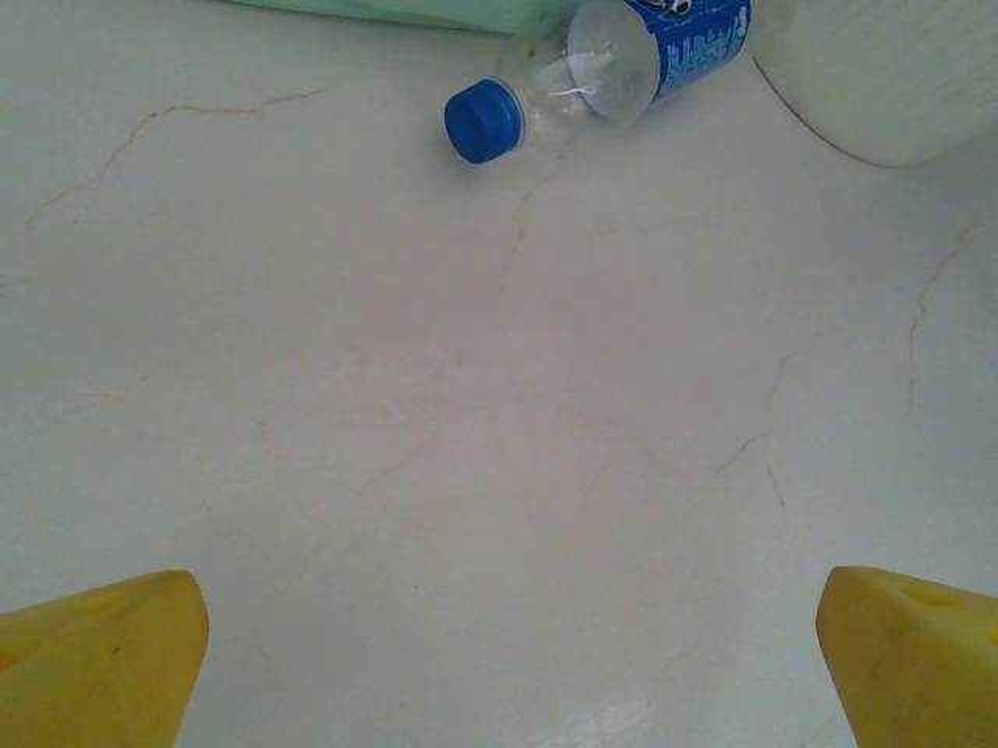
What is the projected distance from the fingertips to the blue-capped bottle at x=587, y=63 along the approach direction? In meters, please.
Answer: 0.250 meters
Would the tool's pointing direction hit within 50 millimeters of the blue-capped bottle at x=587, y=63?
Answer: no
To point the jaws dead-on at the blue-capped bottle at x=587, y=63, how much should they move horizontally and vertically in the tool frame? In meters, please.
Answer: 0.037 meters to the right, then 0.079 meters up
